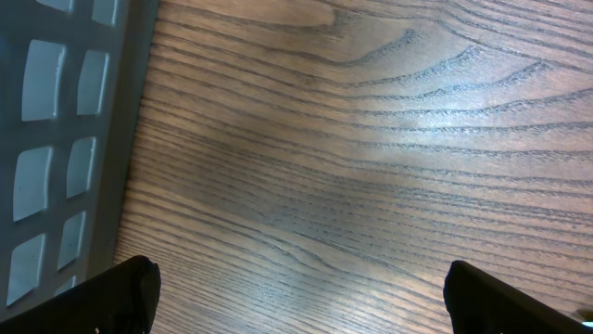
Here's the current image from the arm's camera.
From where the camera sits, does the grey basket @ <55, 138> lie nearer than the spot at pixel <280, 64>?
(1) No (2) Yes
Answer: (2) Yes
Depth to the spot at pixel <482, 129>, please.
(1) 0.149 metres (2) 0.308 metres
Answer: (1) 0.149 metres
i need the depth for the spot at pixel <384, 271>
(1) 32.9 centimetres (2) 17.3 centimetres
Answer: (2) 17.3 centimetres
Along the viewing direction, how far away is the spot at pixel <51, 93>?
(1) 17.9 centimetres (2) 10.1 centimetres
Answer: (2) 10.1 centimetres
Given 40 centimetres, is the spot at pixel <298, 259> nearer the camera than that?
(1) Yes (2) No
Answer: (1) Yes
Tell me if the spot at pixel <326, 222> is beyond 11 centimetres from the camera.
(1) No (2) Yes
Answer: (2) Yes
